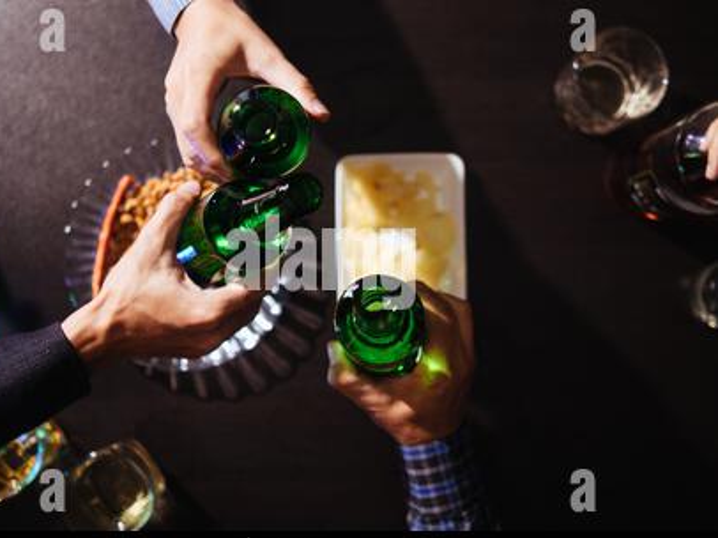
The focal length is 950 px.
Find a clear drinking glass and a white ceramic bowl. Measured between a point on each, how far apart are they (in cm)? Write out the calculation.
Clear drinking glass: at (612, 82), depth ≈ 74.2 cm
White ceramic bowl: at (446, 202), depth ≈ 72.1 cm
Difference in the image plane ≈ 16.3 cm
Depth difference = 74.2 - 72.1 = 2.1 cm
Total distance = √(difference in the image plane² + depth difference²) = √(16.3² + 2.1²) = 16.4 cm
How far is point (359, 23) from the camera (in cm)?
73.6
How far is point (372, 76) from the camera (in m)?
0.736
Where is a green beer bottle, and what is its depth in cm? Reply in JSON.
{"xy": [243, 216], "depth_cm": 63.6}
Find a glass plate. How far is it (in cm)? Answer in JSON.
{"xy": [239, 351], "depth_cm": 72.9}
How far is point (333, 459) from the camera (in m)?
0.736
